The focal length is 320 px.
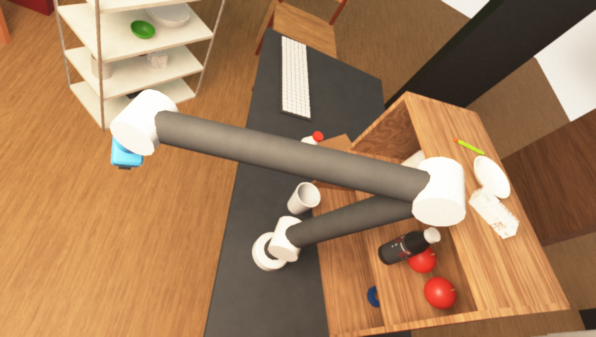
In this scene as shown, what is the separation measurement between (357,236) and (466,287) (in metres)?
0.348

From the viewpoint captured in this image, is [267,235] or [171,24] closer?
[267,235]

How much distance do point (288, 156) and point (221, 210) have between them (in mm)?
1303

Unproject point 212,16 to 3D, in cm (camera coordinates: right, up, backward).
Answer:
(-64.8, 115.5, -245.3)

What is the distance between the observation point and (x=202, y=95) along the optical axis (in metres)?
2.047

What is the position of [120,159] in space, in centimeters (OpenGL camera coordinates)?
(-34.6, 1.7, -63.1)

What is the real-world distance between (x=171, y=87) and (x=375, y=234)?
1.638 m

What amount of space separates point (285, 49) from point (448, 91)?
1.348 metres

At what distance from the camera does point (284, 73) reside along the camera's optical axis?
4.192ft

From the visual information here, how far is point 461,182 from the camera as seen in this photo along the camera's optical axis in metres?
0.498

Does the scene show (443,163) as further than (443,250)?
No

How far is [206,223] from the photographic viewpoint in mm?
1656

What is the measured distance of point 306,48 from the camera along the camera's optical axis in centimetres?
142.9

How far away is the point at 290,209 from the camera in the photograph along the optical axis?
989 millimetres

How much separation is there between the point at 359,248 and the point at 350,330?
0.243 metres

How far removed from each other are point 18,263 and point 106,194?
0.406 m

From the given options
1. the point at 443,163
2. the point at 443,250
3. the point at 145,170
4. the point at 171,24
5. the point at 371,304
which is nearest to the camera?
the point at 443,163

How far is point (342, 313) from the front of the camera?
0.896 meters

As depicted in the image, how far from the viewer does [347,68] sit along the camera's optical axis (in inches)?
59.86

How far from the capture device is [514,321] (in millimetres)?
2283

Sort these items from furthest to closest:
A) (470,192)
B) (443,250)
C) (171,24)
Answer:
(171,24)
(443,250)
(470,192)

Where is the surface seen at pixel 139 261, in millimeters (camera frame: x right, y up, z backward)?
(-706, -415, -1438)
